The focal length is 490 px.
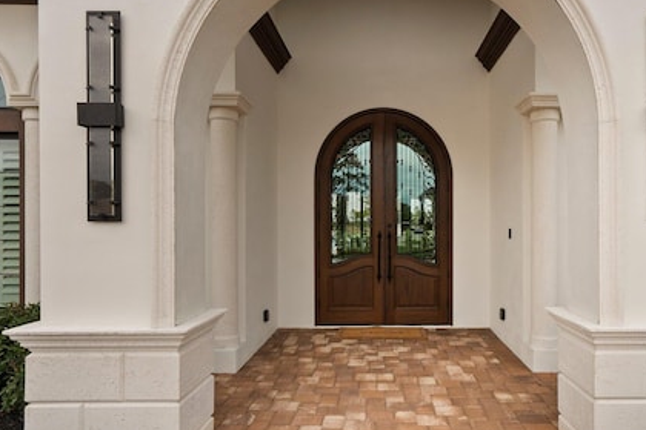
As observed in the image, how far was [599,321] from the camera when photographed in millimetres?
2523

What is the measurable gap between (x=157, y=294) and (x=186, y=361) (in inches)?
16.0

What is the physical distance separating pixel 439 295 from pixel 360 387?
2319 millimetres

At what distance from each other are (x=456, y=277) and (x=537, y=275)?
1590 millimetres

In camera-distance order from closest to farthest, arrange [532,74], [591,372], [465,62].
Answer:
[591,372]
[532,74]
[465,62]

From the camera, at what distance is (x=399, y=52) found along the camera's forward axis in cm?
588

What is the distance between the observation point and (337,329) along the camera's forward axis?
5.88 metres

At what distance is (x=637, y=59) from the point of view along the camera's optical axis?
248 cm

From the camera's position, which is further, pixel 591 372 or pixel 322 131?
pixel 322 131

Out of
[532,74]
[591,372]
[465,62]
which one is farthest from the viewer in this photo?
[465,62]

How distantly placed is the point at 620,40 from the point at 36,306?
13.6 feet

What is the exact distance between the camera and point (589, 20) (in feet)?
8.27

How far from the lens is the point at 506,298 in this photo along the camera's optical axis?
505 centimetres

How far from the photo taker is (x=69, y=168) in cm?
285

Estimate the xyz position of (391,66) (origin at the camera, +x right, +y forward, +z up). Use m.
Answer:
(0.85, 5.91, 1.80)

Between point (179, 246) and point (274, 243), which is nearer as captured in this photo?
point (179, 246)

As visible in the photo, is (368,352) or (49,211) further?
(368,352)

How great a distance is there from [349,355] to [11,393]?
8.63ft

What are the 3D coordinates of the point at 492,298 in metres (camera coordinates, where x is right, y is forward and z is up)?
(2.00, 5.60, -0.98)

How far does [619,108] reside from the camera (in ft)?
8.11

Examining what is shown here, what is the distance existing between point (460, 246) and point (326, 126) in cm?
218

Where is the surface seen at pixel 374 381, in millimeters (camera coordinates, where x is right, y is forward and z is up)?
(433, 3996, -1355)

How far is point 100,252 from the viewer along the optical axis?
2.82 metres
